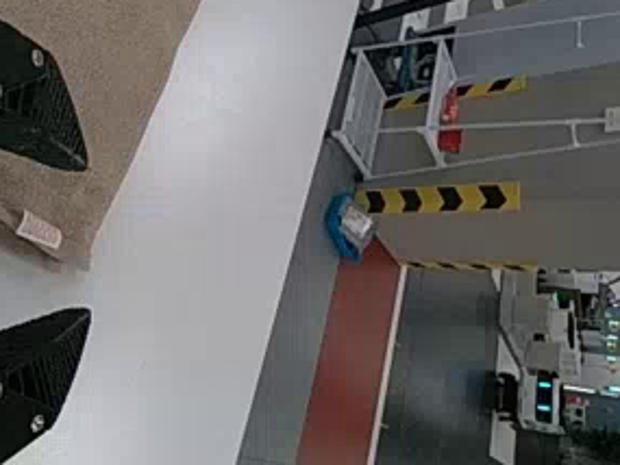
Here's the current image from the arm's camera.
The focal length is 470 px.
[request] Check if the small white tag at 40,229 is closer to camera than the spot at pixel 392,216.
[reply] yes
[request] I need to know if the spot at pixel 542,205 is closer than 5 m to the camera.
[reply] yes
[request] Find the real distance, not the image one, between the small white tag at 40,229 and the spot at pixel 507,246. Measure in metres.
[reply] 2.64
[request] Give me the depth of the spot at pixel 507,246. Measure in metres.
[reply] 2.62
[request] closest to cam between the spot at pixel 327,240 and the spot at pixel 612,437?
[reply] spot at pixel 327,240
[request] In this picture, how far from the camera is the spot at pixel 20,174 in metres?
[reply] 0.28
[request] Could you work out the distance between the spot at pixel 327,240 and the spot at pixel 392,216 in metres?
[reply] 0.45
